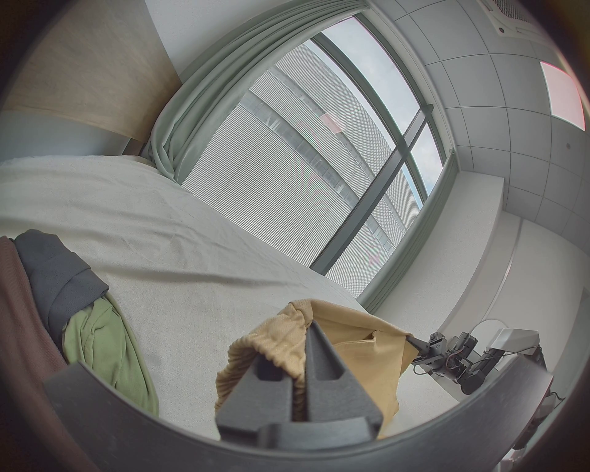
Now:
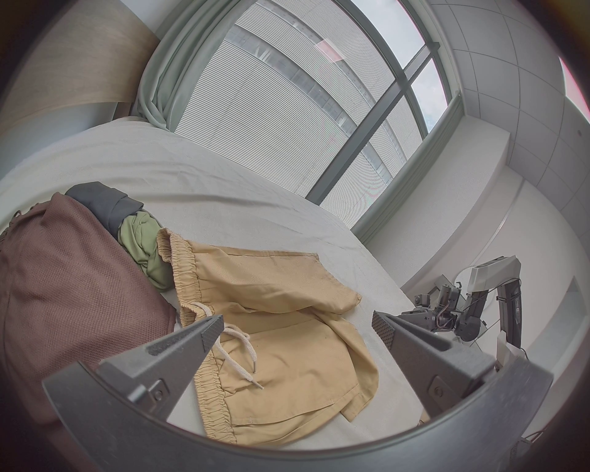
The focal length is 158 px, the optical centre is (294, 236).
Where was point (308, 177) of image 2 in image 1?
[312, 247]
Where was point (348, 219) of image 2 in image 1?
[352, 290]
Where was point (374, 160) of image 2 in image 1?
[378, 228]
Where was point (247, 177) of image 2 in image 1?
[251, 246]
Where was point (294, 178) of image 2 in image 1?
[298, 248]
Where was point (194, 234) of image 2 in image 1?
[179, 339]
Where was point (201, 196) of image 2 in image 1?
[196, 274]
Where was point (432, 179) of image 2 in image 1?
[434, 241]
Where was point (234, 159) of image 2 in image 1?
[238, 223]
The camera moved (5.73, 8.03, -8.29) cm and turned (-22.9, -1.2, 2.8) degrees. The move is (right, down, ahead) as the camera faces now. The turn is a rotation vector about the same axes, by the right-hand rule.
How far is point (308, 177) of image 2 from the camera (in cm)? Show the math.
Match in image 1: (312, 247)
Lens distortion: small
Without the rotation = (312, 247) rotated by (22.9, 1.2, -2.8) degrees = (315, 181)
Parallax in x = 315 - 308 = 7 px, too small to triangulate
Estimated depth ≈ 142.8 cm
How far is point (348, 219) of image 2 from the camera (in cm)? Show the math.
Match in image 1: (352, 290)
Lens distortion: small
Without the rotation = (352, 290) rotated by (22.9, 1.2, -2.8) degrees = (354, 222)
Parallax in x = 354 - 348 = 6 px, too small to triangulate
Estimated depth ≈ 183.8 cm
